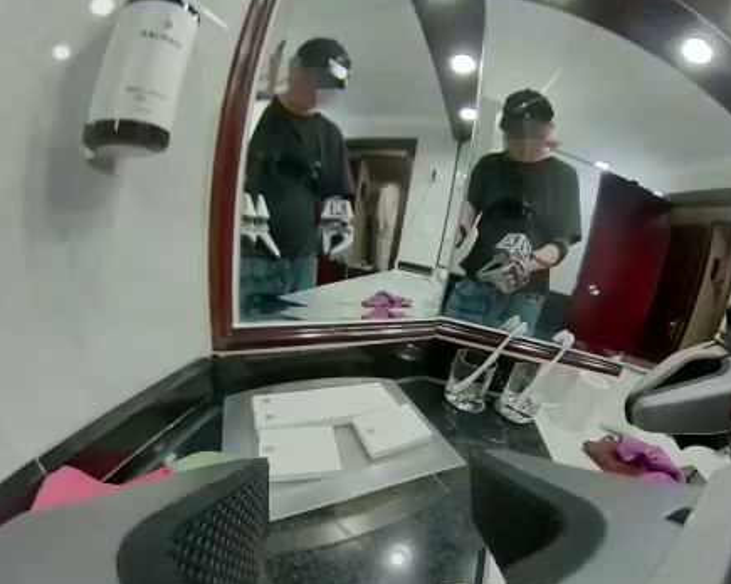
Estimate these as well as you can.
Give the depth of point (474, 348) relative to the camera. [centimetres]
46.0 cm

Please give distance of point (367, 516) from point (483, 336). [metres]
0.370 m

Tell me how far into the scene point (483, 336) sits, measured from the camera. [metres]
0.455 m

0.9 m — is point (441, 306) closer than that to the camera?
yep

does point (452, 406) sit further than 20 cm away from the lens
yep

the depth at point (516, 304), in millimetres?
433 mm

